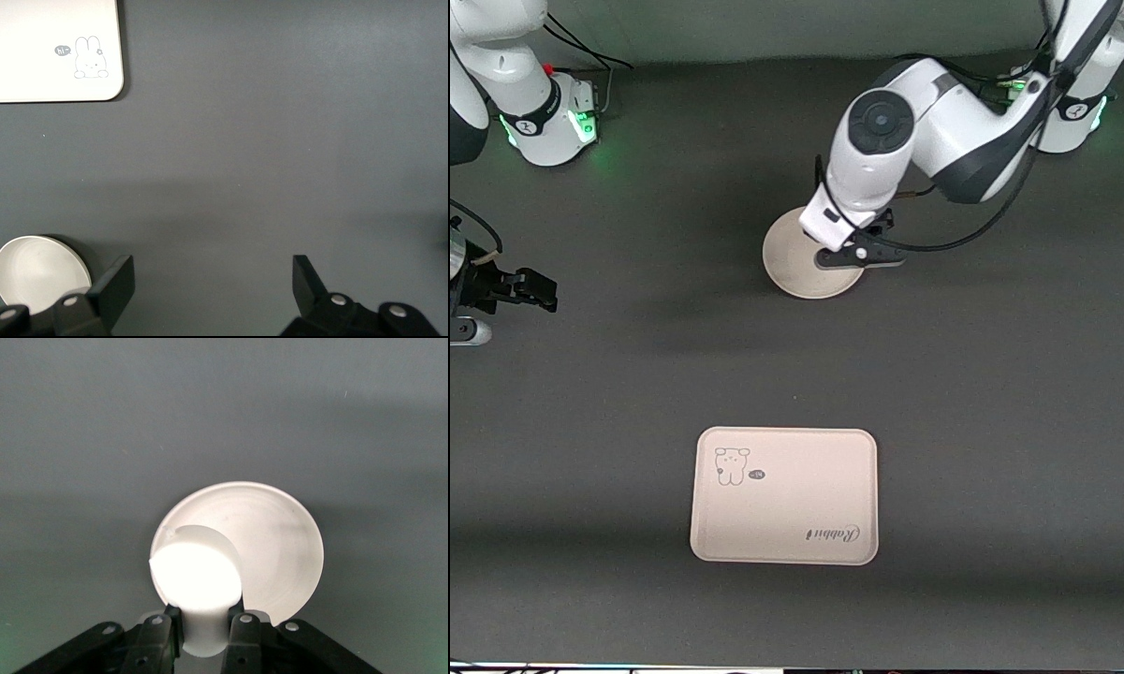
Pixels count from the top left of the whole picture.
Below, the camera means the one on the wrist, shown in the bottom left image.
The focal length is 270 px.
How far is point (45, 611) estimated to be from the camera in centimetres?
34.7

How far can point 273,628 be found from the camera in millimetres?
120

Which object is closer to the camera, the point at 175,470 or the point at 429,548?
the point at 175,470

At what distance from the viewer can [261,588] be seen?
350mm

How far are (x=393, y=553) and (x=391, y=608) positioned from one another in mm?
87

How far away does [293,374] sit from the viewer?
275mm

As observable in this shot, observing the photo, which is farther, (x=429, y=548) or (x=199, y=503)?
(x=429, y=548)

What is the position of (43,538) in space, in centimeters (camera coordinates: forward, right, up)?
(31.6, -21.5, -3.5)

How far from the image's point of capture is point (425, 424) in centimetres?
29.8

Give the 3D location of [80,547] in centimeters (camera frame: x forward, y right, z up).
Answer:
(32.2, -17.4, -4.6)

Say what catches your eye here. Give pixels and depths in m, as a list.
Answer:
- bun (198, 579): 0.125 m
- plate (280, 541): 0.329 m

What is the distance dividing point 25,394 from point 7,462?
7.5cm

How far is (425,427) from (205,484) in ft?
0.832

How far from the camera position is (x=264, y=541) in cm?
32.8

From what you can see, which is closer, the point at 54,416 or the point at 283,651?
the point at 283,651

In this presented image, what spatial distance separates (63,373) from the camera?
264 mm

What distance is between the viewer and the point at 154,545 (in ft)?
0.989

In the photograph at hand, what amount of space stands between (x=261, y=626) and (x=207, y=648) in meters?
0.033
